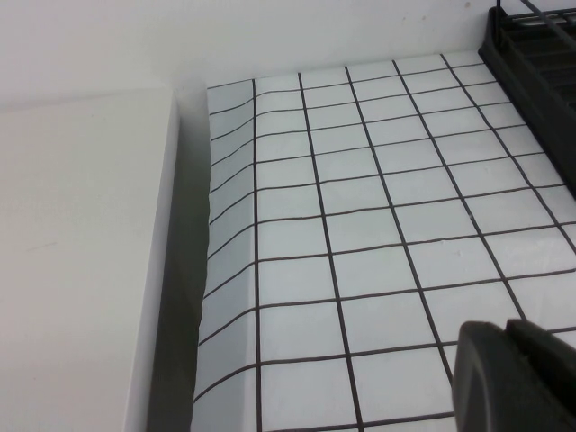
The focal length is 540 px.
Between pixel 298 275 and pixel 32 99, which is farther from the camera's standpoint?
pixel 32 99

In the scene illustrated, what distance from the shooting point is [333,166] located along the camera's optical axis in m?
0.413

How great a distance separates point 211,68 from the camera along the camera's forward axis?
510 millimetres

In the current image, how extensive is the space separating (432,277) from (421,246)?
0.081ft

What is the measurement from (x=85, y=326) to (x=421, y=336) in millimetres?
189

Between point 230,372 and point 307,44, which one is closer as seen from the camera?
point 230,372

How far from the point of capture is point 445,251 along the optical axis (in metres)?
0.341

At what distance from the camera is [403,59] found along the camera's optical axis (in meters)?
0.531

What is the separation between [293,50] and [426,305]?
11.41 inches

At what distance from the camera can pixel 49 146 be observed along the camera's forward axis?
1.511ft

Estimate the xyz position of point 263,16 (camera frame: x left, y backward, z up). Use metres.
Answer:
(0.017, -0.482, 0.182)

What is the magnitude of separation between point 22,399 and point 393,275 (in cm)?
21.0

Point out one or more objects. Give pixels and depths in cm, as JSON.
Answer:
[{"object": "white block", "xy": [81, 261], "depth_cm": 35.3}]

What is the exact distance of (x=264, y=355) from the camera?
300mm

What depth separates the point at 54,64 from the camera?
0.496 m

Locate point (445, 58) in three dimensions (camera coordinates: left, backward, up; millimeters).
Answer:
(-159, -533, 159)

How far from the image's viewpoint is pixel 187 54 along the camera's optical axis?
498 millimetres
